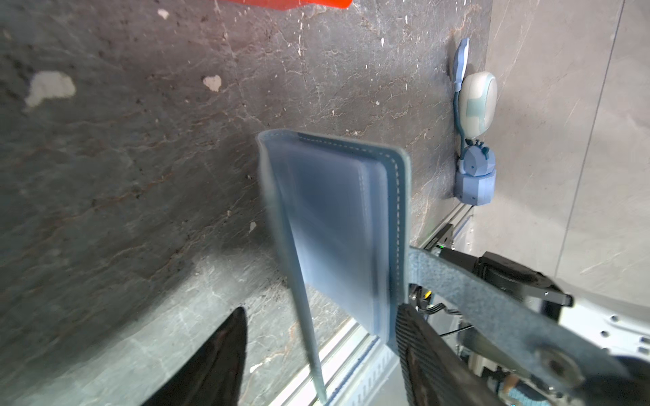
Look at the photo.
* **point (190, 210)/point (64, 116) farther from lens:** point (190, 210)
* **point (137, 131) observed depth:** 3.5 in
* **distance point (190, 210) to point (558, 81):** 26.0 in
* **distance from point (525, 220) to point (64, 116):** 28.5 in
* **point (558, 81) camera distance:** 17.6 in
